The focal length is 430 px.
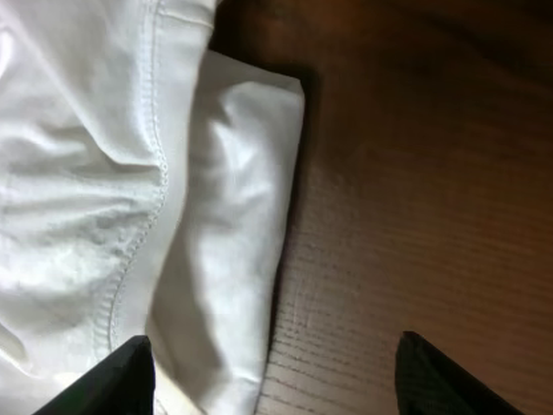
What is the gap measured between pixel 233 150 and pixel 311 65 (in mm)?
45

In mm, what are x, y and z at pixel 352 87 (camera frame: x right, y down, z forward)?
(30, -47, 170)

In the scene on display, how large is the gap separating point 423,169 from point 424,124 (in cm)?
1.8

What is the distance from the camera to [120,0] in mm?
167

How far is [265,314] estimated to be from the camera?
0.616 ft

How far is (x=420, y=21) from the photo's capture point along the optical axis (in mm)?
163

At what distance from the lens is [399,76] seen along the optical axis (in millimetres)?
167

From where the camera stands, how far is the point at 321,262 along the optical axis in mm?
184

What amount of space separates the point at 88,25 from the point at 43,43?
19 millimetres

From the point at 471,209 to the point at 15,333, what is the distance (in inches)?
8.03

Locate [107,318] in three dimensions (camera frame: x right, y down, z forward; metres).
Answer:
(-0.072, 0.047, 0.182)

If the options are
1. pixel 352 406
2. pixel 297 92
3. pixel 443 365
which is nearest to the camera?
pixel 443 365

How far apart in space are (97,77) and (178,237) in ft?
0.235

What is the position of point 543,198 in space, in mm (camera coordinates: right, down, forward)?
(105, -3, 169)

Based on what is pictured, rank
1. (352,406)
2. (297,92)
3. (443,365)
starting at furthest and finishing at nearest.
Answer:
(352,406) → (297,92) → (443,365)

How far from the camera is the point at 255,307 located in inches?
7.29

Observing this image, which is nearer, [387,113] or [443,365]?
[443,365]

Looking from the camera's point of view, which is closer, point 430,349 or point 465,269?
point 430,349

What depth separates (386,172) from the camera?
17.4cm

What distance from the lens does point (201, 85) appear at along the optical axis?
0.561 ft

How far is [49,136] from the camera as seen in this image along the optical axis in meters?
0.177

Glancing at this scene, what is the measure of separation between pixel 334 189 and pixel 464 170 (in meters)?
0.051

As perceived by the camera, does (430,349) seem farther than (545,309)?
No
